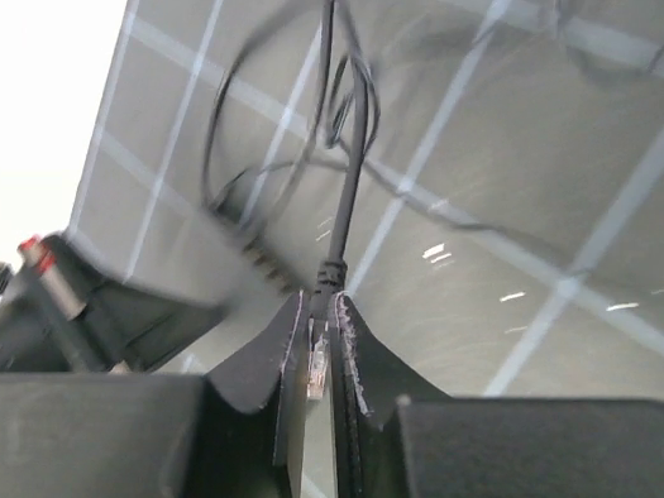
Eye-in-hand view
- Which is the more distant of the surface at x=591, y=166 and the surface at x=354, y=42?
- the surface at x=354, y=42
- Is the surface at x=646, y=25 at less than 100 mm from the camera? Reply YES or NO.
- NO
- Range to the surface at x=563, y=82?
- 244 mm
